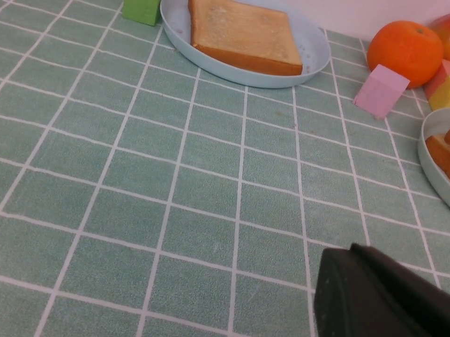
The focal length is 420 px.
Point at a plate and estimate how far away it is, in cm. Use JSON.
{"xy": [310, 39], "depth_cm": 49.4}
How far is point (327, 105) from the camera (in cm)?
42.4
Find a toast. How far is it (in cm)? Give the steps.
Position in the image: (241, 33)
Endpoints: (190, 23), (298, 48)
Span in the image = √((298 - 190)² + (48 - 23)²) = 111 px
True span ≈ 11.3 cm
Distance = focal length × true span / span in the image = 420 × 11.3 / 111 = 42.8 cm
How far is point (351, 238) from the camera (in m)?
0.30
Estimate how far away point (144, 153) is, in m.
0.31
